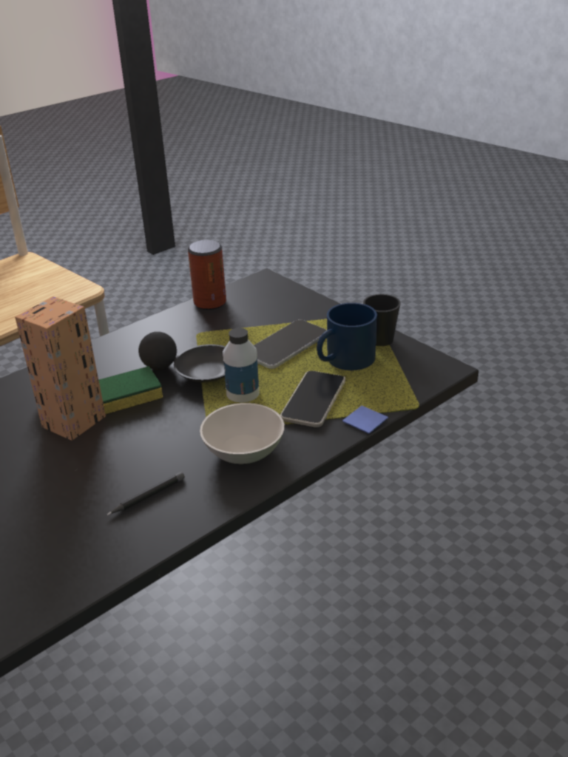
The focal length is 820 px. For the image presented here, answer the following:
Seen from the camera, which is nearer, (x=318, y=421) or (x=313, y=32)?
(x=318, y=421)

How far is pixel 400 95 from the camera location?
492.7cm

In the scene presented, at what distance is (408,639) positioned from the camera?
1.820 meters

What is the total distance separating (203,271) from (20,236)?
1.122m

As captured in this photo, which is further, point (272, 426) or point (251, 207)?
point (251, 207)

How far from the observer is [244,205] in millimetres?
3993

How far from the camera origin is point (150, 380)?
135.9 centimetres

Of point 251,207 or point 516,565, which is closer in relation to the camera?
point 516,565

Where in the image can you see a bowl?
(201,363)

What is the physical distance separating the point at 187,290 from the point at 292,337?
6.048 feet

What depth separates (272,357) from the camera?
1.436m

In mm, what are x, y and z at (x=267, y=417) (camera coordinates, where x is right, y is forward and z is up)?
(-25, 1254, -59)

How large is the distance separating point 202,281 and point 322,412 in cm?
42.6

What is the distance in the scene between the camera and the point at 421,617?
1.870 m

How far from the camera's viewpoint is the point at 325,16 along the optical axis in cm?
506.4

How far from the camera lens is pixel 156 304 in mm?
3174

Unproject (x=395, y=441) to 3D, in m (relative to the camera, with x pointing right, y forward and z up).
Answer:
(0.327, 2.411, -0.186)

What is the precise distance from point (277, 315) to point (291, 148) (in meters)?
3.341

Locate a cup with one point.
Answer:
[384, 316]
